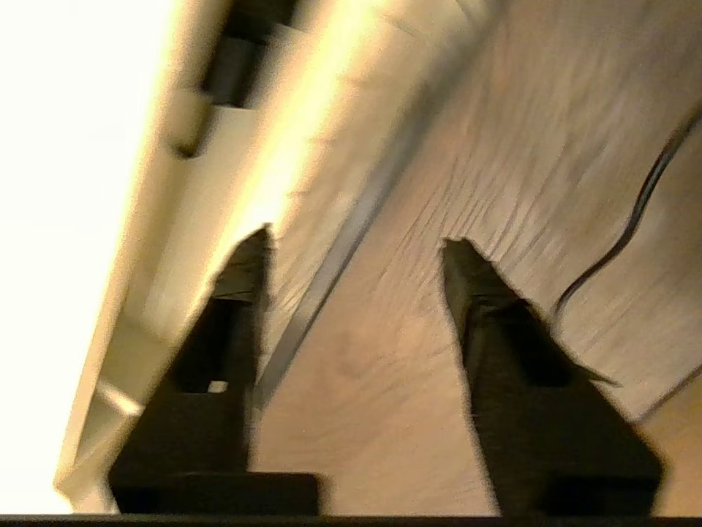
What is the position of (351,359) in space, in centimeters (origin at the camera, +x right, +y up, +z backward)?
(0.0, -13.7, -68.6)

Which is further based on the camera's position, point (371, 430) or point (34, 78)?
point (371, 430)

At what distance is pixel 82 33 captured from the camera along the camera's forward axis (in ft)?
0.64

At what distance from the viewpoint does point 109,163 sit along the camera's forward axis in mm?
213

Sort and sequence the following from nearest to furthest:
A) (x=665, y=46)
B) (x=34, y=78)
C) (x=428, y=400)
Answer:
(x=34, y=78) < (x=665, y=46) < (x=428, y=400)

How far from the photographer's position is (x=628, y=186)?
51.7cm

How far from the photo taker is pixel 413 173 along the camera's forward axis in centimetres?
56.9

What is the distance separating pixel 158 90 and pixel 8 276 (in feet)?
0.48

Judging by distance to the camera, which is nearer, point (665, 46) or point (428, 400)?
point (665, 46)

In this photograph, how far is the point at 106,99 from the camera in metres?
0.20

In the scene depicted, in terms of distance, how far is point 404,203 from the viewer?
0.58m

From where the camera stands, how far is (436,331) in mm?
636

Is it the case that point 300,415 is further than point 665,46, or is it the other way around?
point 300,415

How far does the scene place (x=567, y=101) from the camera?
504mm

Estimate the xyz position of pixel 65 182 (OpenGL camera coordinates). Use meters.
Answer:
(-0.139, 0.040, -0.222)

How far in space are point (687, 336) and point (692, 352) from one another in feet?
0.07

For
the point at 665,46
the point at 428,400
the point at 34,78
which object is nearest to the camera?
the point at 34,78

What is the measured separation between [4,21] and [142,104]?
0.08 m

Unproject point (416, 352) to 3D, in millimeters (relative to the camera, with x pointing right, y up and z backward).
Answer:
(88, -120, -654)

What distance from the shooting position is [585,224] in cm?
54.2

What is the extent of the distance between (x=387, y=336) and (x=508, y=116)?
12.28 inches

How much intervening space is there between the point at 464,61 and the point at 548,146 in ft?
0.42

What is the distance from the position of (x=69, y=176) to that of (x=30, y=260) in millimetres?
60
